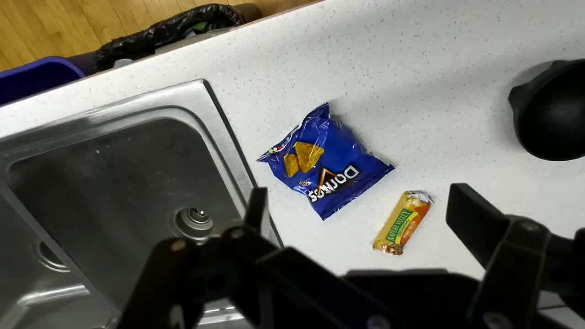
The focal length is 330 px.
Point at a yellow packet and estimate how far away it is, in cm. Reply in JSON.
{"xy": [402, 222], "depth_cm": 51.3}
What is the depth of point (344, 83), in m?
0.43
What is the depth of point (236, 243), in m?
0.11
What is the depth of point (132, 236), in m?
0.76
